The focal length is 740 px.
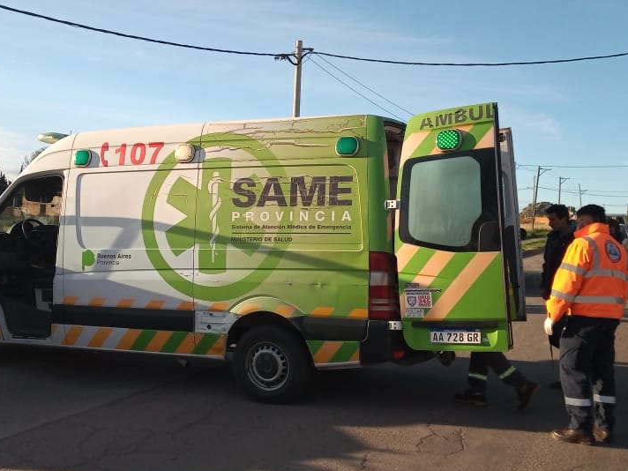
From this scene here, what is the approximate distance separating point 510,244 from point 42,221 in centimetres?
514

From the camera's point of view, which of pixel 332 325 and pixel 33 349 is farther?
pixel 33 349

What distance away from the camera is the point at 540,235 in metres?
53.5

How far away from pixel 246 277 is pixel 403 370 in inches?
107

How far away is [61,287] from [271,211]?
8.12 ft

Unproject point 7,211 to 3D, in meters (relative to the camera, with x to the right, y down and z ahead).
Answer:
(-3.46, -0.27, 8.10)

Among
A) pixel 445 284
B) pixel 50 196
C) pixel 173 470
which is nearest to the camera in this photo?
pixel 173 470

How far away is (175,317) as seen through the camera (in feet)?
23.0

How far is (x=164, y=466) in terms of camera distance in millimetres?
5010

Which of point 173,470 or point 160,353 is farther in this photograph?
point 160,353

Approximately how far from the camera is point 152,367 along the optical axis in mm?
8472

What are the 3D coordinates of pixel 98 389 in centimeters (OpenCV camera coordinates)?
(-217, 155, 728)

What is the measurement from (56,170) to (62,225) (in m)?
0.61

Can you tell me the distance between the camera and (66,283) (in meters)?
7.46

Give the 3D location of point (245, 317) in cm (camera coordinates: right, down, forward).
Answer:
(-63, 76, 679)

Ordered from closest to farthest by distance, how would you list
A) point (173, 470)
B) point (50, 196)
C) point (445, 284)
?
1. point (173, 470)
2. point (445, 284)
3. point (50, 196)

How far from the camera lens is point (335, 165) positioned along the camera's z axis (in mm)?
6516

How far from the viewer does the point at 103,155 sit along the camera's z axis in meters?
7.47

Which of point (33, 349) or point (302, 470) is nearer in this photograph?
point (302, 470)

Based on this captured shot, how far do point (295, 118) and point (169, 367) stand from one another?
3.49 m

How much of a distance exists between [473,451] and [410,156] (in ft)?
8.11

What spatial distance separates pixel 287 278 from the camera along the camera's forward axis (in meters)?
6.60

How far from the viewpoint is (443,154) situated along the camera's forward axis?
6.33 metres
